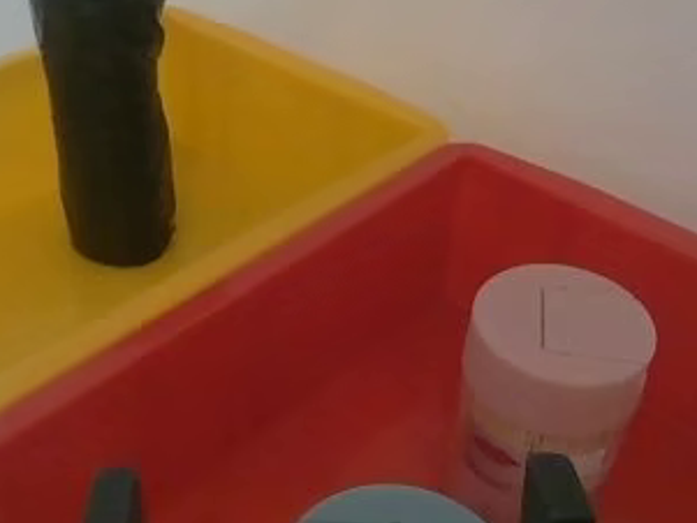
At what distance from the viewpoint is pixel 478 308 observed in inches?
9.91

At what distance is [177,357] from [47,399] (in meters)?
0.042

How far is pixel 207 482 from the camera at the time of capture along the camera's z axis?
0.974 ft

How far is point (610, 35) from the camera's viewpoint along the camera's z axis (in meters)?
0.369

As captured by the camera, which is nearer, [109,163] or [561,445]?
[561,445]

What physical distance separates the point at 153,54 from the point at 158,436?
13.5cm

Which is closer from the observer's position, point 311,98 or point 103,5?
point 103,5

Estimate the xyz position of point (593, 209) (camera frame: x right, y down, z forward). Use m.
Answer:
(0.086, -0.018, 0.328)

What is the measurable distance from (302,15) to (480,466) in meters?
0.283

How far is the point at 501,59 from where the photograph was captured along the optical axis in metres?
0.403

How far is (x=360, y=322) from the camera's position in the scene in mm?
337

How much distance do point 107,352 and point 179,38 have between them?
0.742 ft

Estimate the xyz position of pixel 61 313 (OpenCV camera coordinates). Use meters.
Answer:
(-0.115, 0.021, 0.359)

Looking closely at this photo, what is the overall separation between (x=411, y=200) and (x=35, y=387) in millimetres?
155

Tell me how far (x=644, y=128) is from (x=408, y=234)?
0.363 feet

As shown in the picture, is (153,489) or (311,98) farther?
(311,98)

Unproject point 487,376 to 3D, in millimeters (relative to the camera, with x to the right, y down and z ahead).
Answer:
(37, 31, 245)

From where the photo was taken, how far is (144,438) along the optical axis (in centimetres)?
26.7

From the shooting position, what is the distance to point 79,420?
243 millimetres

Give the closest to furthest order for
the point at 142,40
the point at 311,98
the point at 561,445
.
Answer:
the point at 561,445, the point at 142,40, the point at 311,98

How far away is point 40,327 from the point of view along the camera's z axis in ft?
1.158

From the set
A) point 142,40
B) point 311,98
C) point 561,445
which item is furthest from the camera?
point 311,98

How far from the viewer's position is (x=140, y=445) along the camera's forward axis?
26.6 centimetres
